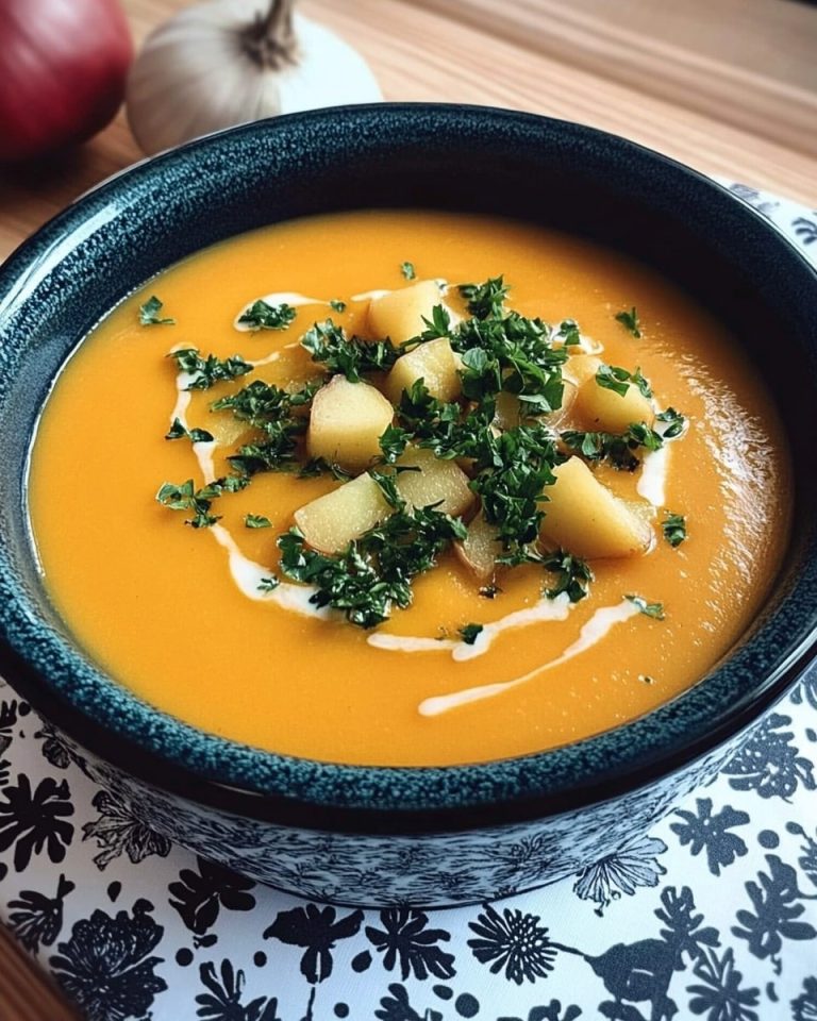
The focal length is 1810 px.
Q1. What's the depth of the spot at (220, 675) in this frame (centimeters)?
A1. 35 cm

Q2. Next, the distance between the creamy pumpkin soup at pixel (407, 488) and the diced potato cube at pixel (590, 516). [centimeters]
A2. 4 cm

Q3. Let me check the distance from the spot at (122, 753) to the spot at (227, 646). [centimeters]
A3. 5 cm

